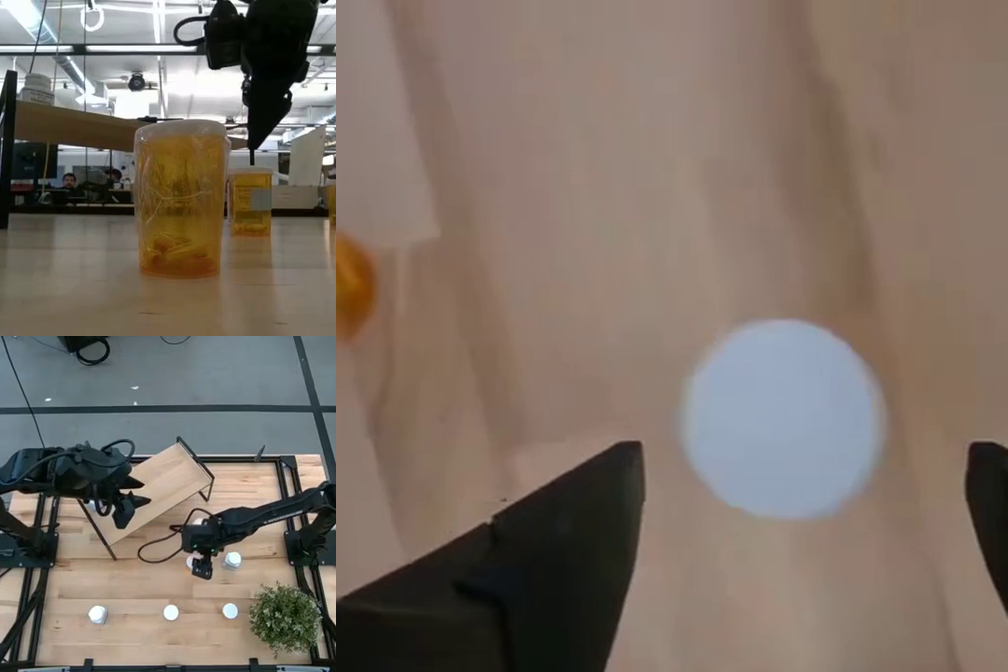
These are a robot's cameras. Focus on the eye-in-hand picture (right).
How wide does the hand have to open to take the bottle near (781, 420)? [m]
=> I'd put it at 0.045 m.
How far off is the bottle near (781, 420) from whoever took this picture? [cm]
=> That's 13.9 cm.
